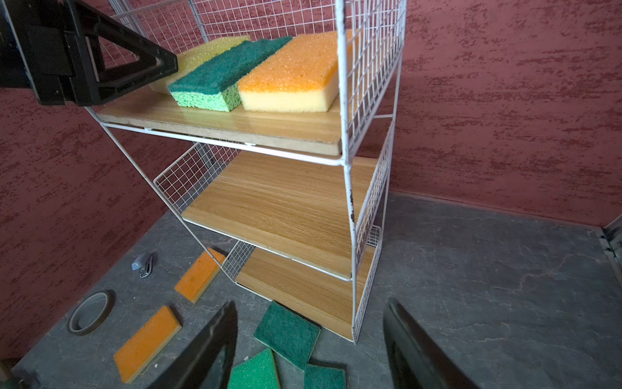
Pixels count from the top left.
If the yellow sponge @ (199, 54) slid steadily leftward across the picture while the dark green sponge @ (314, 376) stayed put, would their side-to-side gap shrink at first?
no

If someone said the dark green sponge @ (314, 376) is nearer the camera than the yellow sponge @ (199, 54), would they be wrong or right?
wrong

A hand sweeping in sideways from the left side of the frame would come level with which one first, the dark green sponge @ (314, 376) or the yellow sponge @ (199, 54)?
the yellow sponge

